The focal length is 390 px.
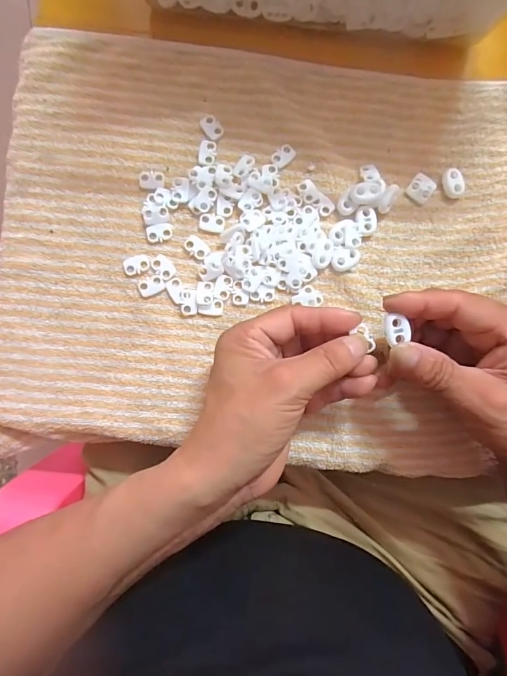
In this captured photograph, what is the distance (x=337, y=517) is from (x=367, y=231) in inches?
9.99

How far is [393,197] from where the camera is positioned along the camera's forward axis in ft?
0.95

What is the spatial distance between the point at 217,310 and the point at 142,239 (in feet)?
0.25

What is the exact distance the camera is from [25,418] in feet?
0.92

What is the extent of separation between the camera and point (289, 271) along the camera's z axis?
0.945 ft

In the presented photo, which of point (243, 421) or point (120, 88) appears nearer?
point (243, 421)

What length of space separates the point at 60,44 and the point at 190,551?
14.98 inches

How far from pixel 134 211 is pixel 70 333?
0.10m

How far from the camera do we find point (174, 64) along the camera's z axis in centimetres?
28.9

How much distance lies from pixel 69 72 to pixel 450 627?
1.769 feet

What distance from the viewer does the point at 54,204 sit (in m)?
0.29

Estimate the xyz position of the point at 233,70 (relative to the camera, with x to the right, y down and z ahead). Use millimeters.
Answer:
(-15, -201, 293)

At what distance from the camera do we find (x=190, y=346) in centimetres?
28.9

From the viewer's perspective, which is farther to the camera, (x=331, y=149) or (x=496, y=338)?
(x=331, y=149)

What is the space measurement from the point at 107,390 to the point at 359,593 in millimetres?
237

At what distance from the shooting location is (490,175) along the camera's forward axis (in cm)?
30.1

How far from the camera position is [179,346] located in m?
0.29

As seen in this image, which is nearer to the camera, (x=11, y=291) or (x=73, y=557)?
(x=73, y=557)

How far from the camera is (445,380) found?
227 millimetres

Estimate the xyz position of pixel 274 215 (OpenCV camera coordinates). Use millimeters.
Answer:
(15, -90, 289)

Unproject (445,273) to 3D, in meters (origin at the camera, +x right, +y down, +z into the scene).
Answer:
(0.147, -0.050, 0.300)
